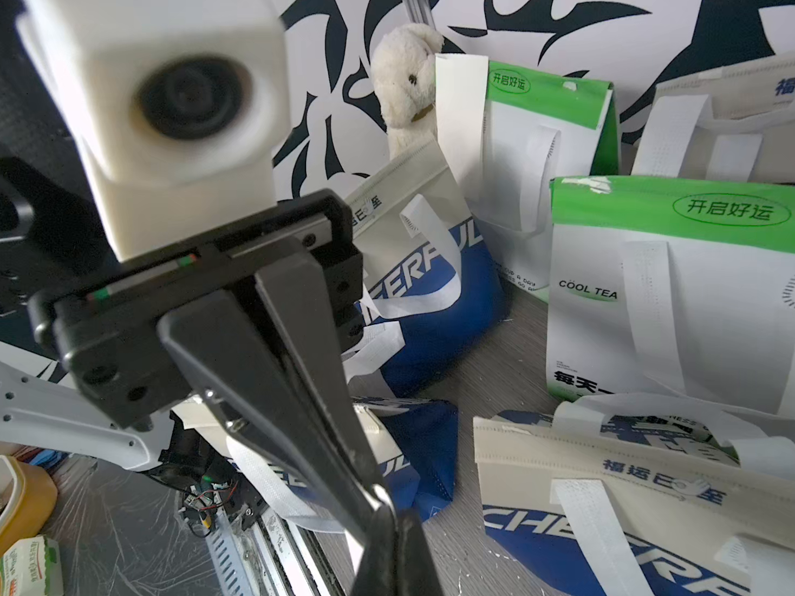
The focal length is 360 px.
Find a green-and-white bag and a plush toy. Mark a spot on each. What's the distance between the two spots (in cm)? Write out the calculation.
Green-and-white bag: pixel (527, 125), depth ≈ 34.7 cm
Plush toy: pixel (404, 53), depth ≈ 53.9 cm
Gap in the image plane ≈ 22.8 cm
Depth gap = 53.9 − 34.7 = 19.2 cm
Straight-line distance = √(gap in the image plane² + depth gap²) = √(22.8² + 19.2²) = 29.8 cm
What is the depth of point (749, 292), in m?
0.216
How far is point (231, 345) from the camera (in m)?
0.105
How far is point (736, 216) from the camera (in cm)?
20.1
